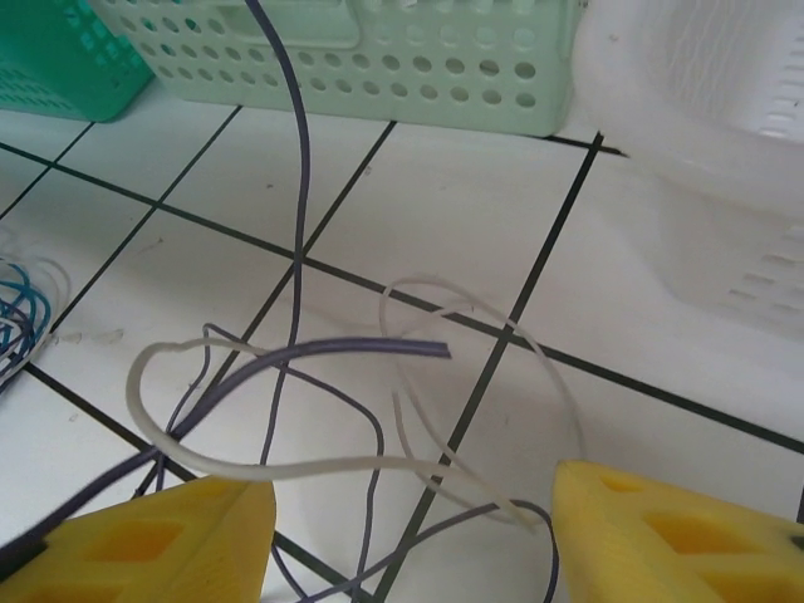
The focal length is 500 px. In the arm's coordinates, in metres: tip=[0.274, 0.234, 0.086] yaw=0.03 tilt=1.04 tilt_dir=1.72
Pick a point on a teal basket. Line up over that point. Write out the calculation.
Teal basket: pixel (65, 68)
Going straight down, the gripper lands at: (463, 540)
Offset right in the image ≈ -0.193 m
Offset up in the image ≈ 0.235 m
Image right, in the arm's axes = (cos(yaw), sin(yaw)) = (cos(0.03), sin(0.03)) = (1.000, 0.030)
Image up, in the arm's axes = (-sin(yaw), cos(yaw)) = (-0.030, 1.000)
Move = offset right * image right + offset up * image up = -0.193 * (1.000, 0.030) + 0.235 * (-0.030, 1.000) = (-0.200, 0.229) m
Goal = tip + move = (0.274, 0.234) + (-0.200, 0.229) = (0.074, 0.463) m
Distance to move = sqrt((-0.200)^2 + 0.229^2) = 0.304 m
Lined up to begin with (within 0.02 m)? 0.304 >= 0.02, so no
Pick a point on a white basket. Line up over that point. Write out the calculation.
White basket: pixel (691, 82)
Going straight down, the gripper lands at: (463, 540)
Offset right in the image ≈ 0.087 m
Offset up in the image ≈ 0.117 m
Image right, in the arm's axes = (cos(yaw), sin(yaw)) = (cos(0.03), sin(0.03)) = (1.000, 0.030)
Image up, in the arm's axes = (-sin(yaw), cos(yaw)) = (-0.030, 1.000)
Move = offset right * image right + offset up * image up = 0.087 * (1.000, 0.030) + 0.117 * (-0.030, 1.000) = (0.083, 0.120) m
Goal = tip + move = (0.274, 0.234) + (0.083, 0.120) = (0.357, 0.354) m
Distance to move = sqrt(0.083^2 + 0.120^2) = 0.146 m
Lined up to begin with (within 0.02 m)? 0.146 >= 0.02, so no
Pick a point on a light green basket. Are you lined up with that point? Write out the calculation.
Light green basket: pixel (456, 63)
Going straight down, the gripper lands at: (463, 540)
Offset right in the image ≈ 0.016 m
Offset up in the image ≈ 0.174 m
Image right, in the arm's axes = (cos(yaw), sin(yaw)) = (cos(0.03), sin(0.03)) = (1.000, 0.030)
Image up, in the arm's axes = (-sin(yaw), cos(yaw)) = (-0.030, 1.000)
Move = offset right * image right + offset up * image up = 0.016 * (1.000, 0.030) + 0.174 * (-0.030, 1.000) = (0.011, 0.174) m
Goal = tip + move = (0.274, 0.234) + (0.011, 0.174) = (0.285, 0.408) m
Distance to move = sqrt(0.011^2 + 0.174^2) = 0.174 m
Lined up (within 0.02 m)? 0.174 >= 0.02, so no
